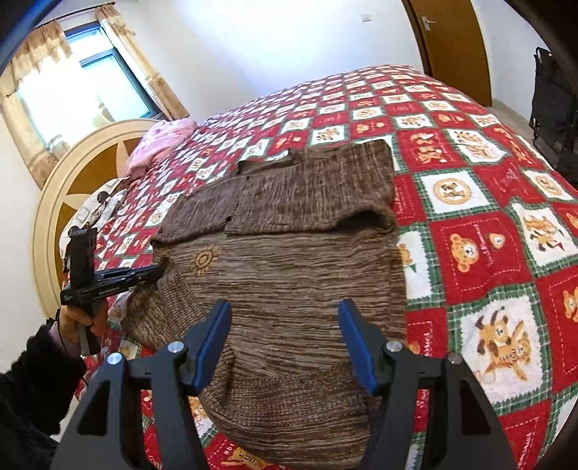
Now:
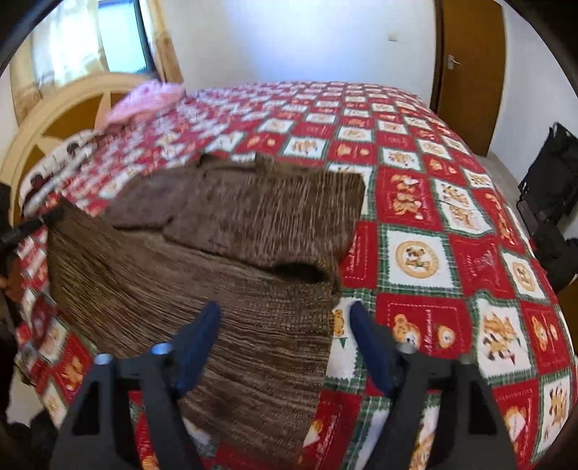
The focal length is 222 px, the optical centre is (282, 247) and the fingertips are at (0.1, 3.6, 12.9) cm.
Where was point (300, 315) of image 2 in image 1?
[370, 256]
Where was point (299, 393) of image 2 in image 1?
[388, 320]
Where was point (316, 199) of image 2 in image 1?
[354, 167]
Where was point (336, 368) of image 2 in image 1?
[415, 290]
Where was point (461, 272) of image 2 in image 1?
[492, 191]
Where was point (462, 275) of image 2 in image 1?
[494, 193]
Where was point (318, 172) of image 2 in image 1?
[347, 147]
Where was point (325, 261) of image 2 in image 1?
[379, 205]
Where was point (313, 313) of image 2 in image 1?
[381, 250]
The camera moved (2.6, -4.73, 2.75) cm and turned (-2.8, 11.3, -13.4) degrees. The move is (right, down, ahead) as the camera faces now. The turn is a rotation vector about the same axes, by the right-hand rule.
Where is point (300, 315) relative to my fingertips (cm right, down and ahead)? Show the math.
Match in image 1: (370, 256)
Lens distortion: small
Corrected for the turn = (370, 256) rotated by (2.8, -11.3, 13.4) degrees = (320, 259)
Disparity in y = 259 - 315 = -56 px
Pixels from centre = 259 - 247 = 12 px
Depth = (focal length * move down - pixels from centre * move ahead) / disparity = (222 * (-4.73) - 12 * 2.75) / (-56) = (-1050.06 - 33) / (-56) = -1083.06 / (-56) = 19.3 cm
Right of the camera ≈ 1.6 cm
Down from the camera ≈ 6.1 cm
From the fingertips = (right, down, depth) - fingertips = (1.6, 6.1, 19.3) - (0.1, 3.6, 12.9) = (1.5, 2.5, 6.4) cm
Between the fingers? no
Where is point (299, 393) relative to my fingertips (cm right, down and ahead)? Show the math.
Match in image 1: (388, 320)
Lens distortion: too large to triangulate
Estimated depth ≈ 14.4 cm
Right of the camera ≈ 1.3 cm
Down from the camera ≈ 11.3 cm
From the fingertips = (right, down, depth) - fingertips = (1.3, 11.3, 14.4) - (0.1, 3.6, 12.9) = (1.2, 7.7, 1.5) cm
Between the fingers? no
